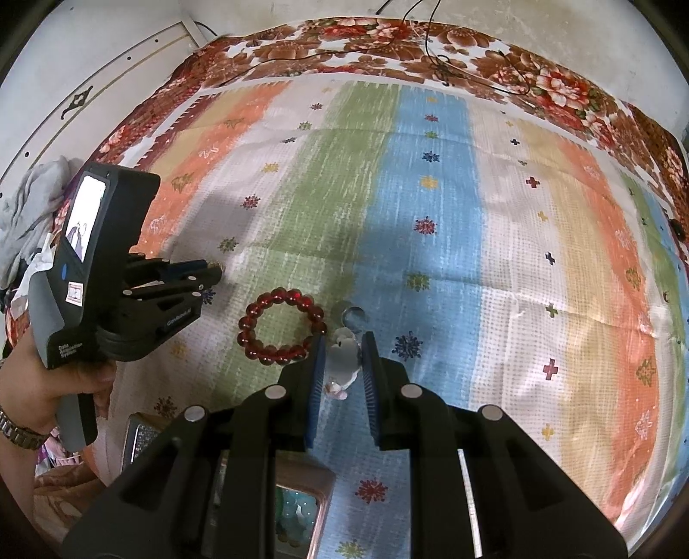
In this image, the surface at (439, 161) is behind the gray keychain near (342, 351) by roughly 0.17 m.
The surface at (330, 226) lies at roughly 0.25 m from the camera.
Of the surface at (343, 180) and the surface at (275, 356), the more remote from the camera is the surface at (343, 180).
The photo places the surface at (164, 337) at a depth of 0.13 m.
Of the surface at (571, 311) and the surface at (507, 213), the one with the larger depth is the surface at (507, 213).
